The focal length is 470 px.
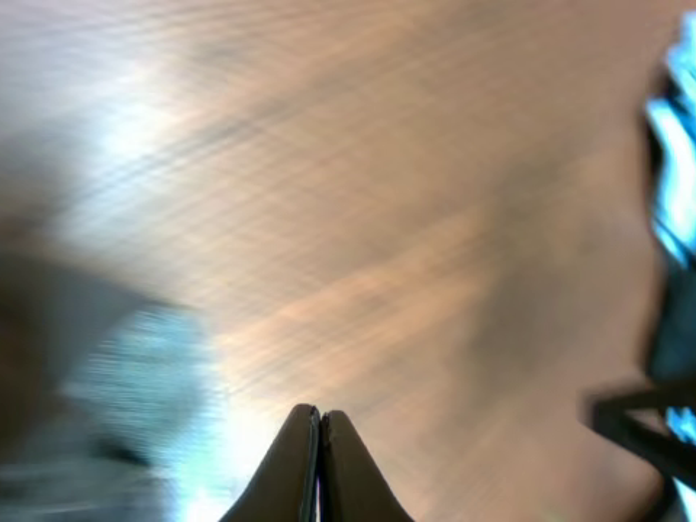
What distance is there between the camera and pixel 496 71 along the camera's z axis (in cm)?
28.4

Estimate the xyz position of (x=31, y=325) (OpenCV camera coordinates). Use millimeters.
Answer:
(-120, 24, 171)

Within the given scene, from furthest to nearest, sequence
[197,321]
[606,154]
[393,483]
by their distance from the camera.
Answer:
1. [606,154]
2. [393,483]
3. [197,321]

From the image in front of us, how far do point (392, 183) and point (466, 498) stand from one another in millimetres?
224

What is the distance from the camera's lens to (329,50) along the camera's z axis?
22.3cm

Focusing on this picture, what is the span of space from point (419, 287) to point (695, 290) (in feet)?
1.029

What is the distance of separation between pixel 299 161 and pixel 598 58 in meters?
0.244

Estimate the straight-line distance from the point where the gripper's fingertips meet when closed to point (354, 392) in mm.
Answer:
169

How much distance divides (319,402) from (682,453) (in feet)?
0.559

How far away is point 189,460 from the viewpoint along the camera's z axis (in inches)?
8.37

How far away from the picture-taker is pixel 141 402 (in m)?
0.197

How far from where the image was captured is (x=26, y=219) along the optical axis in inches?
6.52

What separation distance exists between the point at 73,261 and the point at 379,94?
16.2cm

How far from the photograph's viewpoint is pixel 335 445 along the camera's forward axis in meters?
0.074

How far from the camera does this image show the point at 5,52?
0.155 metres

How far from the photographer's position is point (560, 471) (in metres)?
0.386

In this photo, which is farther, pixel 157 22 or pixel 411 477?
pixel 411 477

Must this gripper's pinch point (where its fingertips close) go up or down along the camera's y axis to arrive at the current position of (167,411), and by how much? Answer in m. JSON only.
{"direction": "down", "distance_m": 0.033}

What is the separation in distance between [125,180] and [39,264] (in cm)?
4.5

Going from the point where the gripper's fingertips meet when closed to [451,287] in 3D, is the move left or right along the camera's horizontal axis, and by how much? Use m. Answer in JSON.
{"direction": "right", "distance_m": 0.069}

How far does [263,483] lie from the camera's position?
6.2 cm

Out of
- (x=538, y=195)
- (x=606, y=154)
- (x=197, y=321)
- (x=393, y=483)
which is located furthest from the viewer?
(x=606, y=154)

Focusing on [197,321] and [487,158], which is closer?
[197,321]

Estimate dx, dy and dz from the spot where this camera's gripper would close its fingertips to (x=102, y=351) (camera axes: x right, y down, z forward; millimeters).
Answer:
(-94, 3, 91)

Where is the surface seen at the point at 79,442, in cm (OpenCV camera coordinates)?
(-11.0, 7.5, 18.6)

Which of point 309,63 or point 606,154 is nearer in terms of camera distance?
point 309,63

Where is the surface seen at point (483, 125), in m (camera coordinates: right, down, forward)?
(0.080, -0.080, 0.284)
